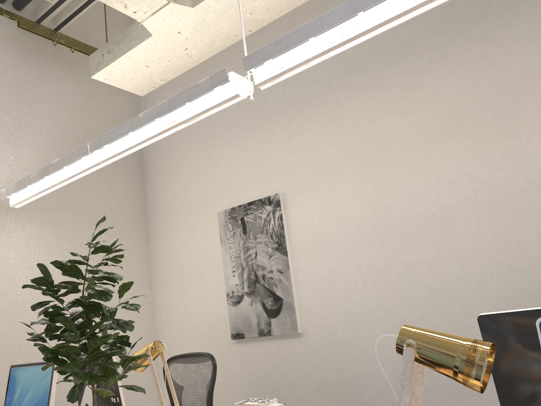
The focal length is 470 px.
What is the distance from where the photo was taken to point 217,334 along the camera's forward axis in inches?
171

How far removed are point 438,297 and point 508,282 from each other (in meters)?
0.46

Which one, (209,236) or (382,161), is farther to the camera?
(209,236)

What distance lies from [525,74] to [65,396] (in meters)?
4.30

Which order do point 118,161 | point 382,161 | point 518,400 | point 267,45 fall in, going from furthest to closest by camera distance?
1. point 118,161
2. point 382,161
3. point 267,45
4. point 518,400

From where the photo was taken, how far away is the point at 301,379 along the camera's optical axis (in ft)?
12.4

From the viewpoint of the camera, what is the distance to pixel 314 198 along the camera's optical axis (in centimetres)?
389

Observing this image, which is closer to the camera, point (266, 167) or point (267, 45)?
point (267, 45)

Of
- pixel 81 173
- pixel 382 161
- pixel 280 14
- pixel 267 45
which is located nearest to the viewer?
pixel 267 45

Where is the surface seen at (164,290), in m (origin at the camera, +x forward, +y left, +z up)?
(4.85, 1.10, -0.91)

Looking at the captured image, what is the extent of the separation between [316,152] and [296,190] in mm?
358

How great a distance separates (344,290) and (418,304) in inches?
23.1

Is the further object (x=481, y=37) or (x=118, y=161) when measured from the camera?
(x=118, y=161)

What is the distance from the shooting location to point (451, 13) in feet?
11.1

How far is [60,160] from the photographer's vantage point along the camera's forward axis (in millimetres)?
3165

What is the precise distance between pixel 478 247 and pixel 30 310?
353 centimetres

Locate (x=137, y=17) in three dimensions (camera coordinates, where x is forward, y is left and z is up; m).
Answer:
(2.77, 0.78, 1.09)

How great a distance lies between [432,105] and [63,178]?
266 cm

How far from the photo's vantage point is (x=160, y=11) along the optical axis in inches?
108

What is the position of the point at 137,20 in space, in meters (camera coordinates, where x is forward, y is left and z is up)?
(2.80, 0.79, 1.08)

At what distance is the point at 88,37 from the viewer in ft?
16.8

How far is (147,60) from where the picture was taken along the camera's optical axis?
3205mm

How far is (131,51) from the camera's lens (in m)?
3.08
